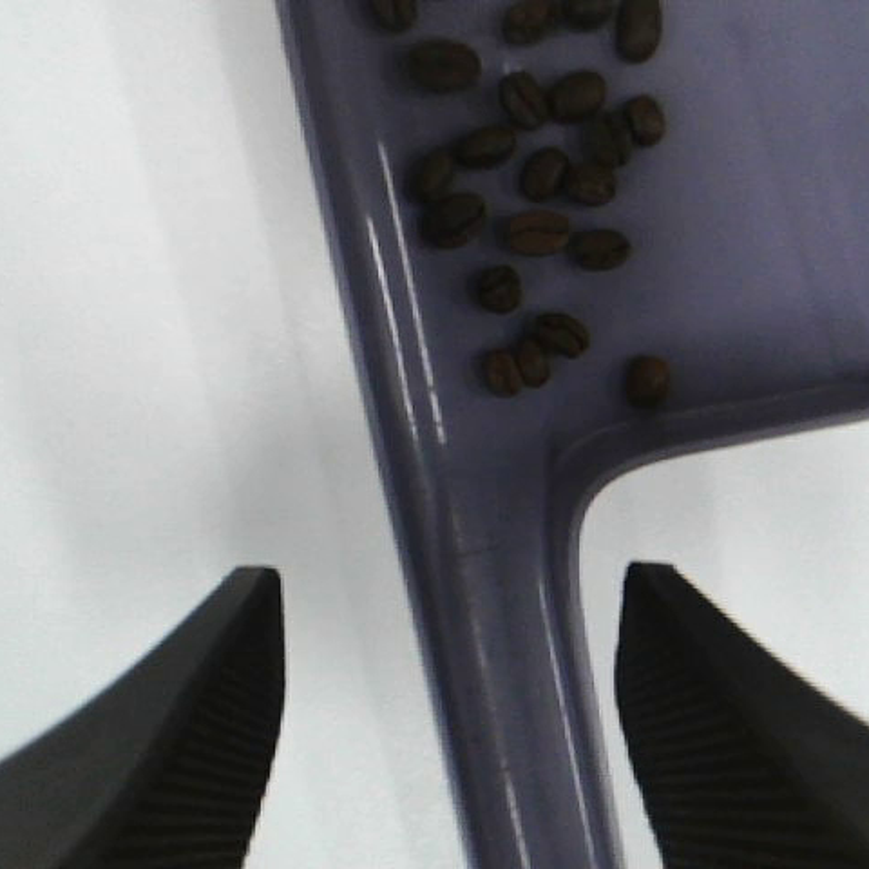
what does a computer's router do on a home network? it passes data between the devices at home and the internet.
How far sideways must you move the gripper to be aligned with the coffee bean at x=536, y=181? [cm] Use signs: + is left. -1.7
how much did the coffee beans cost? i can't tell the price of the beans from a photo.
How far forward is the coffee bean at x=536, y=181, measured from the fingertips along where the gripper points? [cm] 6.4
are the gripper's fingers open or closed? open, spread apart
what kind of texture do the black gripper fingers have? they have a row of ridges running along them.
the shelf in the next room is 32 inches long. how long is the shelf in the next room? 32 inches
